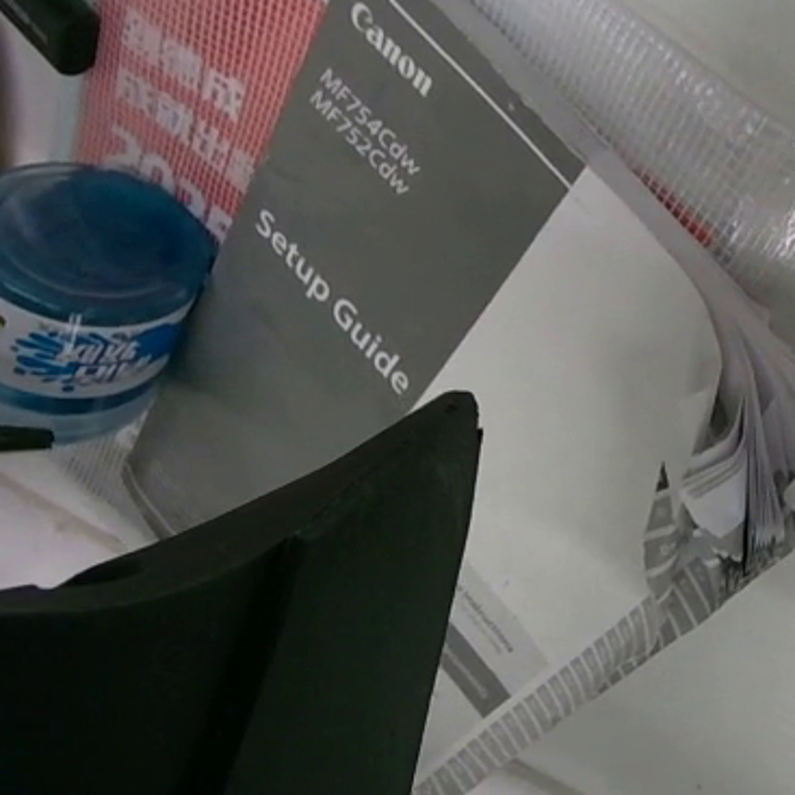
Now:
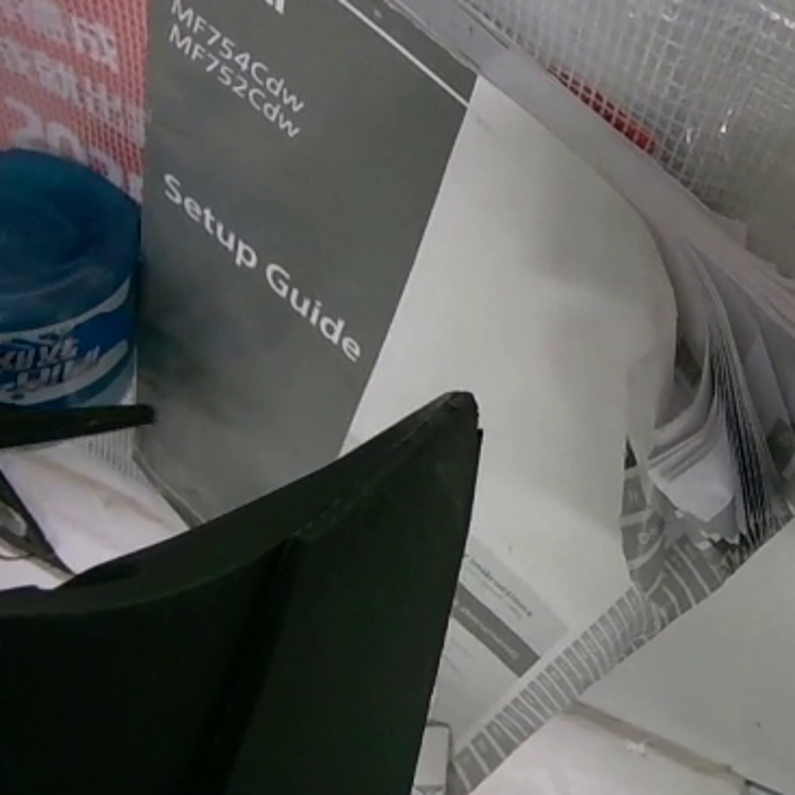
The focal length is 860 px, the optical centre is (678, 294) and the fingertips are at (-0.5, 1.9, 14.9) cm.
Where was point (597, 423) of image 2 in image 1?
[636, 456]
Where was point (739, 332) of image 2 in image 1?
[762, 391]
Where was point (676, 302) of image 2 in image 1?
[721, 358]
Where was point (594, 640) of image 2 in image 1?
[573, 673]
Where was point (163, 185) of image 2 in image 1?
[256, 219]
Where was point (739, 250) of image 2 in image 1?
[766, 330]
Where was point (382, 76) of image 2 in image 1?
[499, 156]
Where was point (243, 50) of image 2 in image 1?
[377, 119]
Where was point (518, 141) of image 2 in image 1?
[606, 221]
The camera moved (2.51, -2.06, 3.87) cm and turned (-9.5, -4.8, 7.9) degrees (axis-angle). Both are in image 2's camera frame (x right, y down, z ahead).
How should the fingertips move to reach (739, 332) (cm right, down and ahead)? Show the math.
In image 1: (762, 391)
Lens distortion: small
Corrected for the turn = (762, 391) rotated by (9.5, 4.8, -7.9) degrees = (838, 231)
Shift in y = 231 − 332 = -101 px
Pixels from centre = 231 − 294 = -63 px
Depth = (focal length × move down − pixels from centre × move ahead) / shift = (860 × (-2.06) − (-63) × 3.87) / (-101) = (-1771.6 − (-243.81)) / (-101) = -1527.79 / (-101) = 15.1 cm
Right of the camera = (x − centre x) × depth / focal length = (739 − 678) × 15.1 / 860 = 1.1 cm
Down from the camera = (y − centre y) × depth / focal length = (332 − 294) × 15.1 / 860 = 0.7 cm
From the fingertips = (right, down, depth) − fingertips = (1.1, 0.7, 15.1) − (-0.5, 1.9, 14.9) = (1.6, -1.2, 0.2) cm
Between the fingers? maybe
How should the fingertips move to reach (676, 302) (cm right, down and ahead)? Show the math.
In image 1: (721, 358)
Lens distortion: small
Corrected for the turn = (721, 358) rotated by (9.5, 4.8, -7.9) degrees = (792, 204)
Shift in x = 792 − 676 = 116 px
Pixels from centre = 792 − 678 = 114 px
Depth = (focal length × move right − pixels from centre × move ahead) / shift = (860 × 2.51 − 114 × 3.87) / 116 = (2158.6 − 441.18) / 116 = 1717.42 / 116 = 14.8 cm
Right of the camera = (x − centre x) × depth / focal length = (676 − 678) × 14.8 / 860 = 0.0 cm
Down from the camera = (y − centre y) × depth / focal length = (302 − 294) × 14.8 / 860 = 0.1 cm
From the fingertips = (right, down, depth) − fingertips = (0.0, 0.1, 14.8) − (-0.5, 1.9, 14.9) = (0.5, -1.8, -0.1) cm
Between the fingers? maybe
